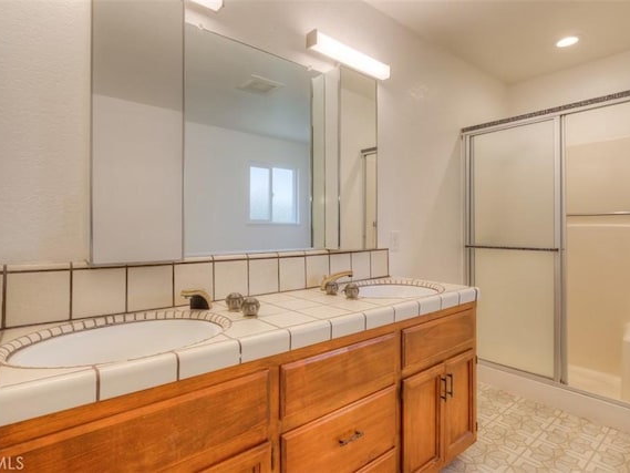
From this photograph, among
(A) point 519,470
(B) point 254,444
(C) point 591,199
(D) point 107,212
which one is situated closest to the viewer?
(B) point 254,444

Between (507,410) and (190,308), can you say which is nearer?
(190,308)

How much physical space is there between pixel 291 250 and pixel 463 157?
164 centimetres

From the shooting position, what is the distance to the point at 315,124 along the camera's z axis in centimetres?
175

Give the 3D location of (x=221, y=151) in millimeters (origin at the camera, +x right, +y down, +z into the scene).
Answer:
(-370, -339, 1429)

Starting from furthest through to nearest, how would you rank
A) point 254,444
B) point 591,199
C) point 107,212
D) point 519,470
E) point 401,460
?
point 591,199
point 519,470
point 401,460
point 107,212
point 254,444

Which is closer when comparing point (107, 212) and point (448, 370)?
point (107, 212)

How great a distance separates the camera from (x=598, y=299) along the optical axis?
2625 mm

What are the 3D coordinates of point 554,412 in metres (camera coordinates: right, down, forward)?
(1.40, 1.03, 2.17)

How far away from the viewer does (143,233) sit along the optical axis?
1123 millimetres

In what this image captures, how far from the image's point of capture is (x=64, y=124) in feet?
3.48

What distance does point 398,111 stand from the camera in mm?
2103

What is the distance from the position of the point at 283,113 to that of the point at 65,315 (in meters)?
1.15

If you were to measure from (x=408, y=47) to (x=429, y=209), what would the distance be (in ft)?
3.25

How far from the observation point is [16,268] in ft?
3.19

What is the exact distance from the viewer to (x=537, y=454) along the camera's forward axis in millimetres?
1760

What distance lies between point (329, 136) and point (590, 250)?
2.19 meters

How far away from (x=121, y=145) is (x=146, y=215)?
22 cm

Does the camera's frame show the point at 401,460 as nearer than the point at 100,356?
No

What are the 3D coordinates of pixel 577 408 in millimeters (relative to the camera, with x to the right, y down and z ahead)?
(1509, 988, 2136)

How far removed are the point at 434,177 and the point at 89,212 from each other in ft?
6.57

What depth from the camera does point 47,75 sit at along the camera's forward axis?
40.7 inches

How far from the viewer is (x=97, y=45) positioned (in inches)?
40.9
